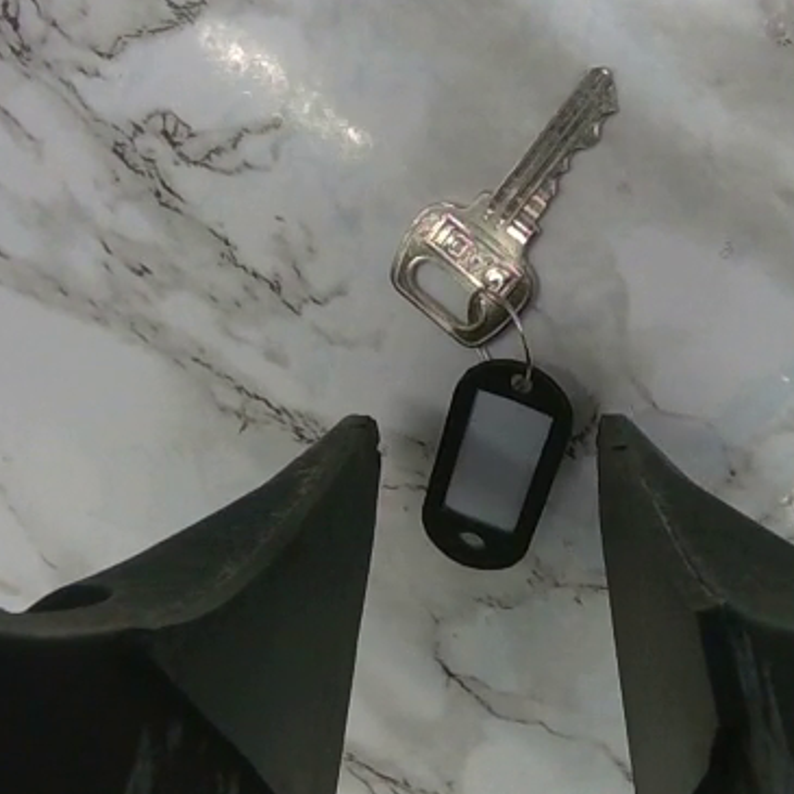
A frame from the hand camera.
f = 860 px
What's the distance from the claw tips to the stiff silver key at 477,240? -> 0.034 m
